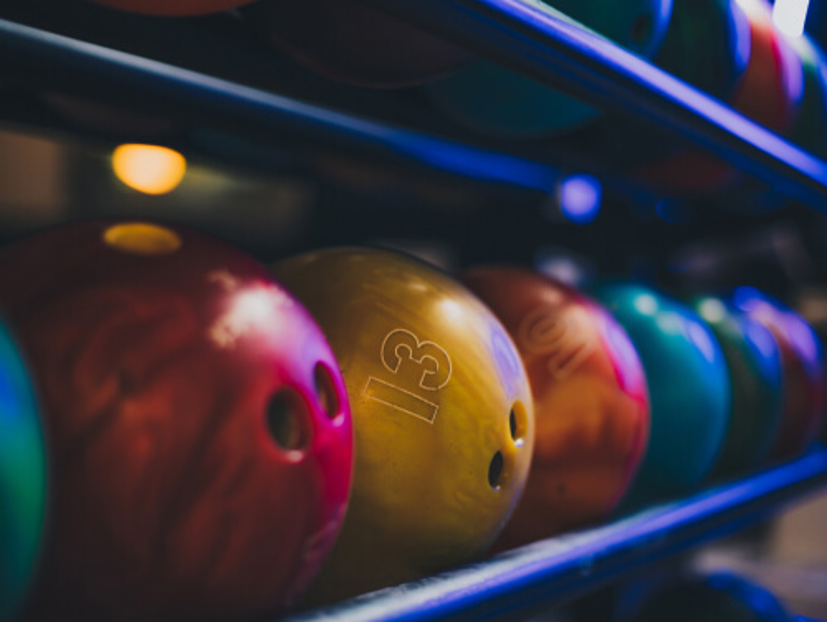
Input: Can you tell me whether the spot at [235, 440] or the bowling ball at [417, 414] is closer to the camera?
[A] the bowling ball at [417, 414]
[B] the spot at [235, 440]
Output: B
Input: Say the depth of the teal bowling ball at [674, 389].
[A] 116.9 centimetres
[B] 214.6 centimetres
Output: A
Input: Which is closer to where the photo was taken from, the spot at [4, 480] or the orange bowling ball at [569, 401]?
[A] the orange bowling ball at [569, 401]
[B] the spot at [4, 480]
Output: B
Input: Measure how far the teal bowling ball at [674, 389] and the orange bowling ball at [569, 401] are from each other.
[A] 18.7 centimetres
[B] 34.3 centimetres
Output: A
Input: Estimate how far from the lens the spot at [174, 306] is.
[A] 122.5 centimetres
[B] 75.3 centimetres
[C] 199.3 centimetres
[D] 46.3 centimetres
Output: B
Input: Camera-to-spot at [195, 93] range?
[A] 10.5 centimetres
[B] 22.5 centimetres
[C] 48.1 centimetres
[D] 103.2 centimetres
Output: D
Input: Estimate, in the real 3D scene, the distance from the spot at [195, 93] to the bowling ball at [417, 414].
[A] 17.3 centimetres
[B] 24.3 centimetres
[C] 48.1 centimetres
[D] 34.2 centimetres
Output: D
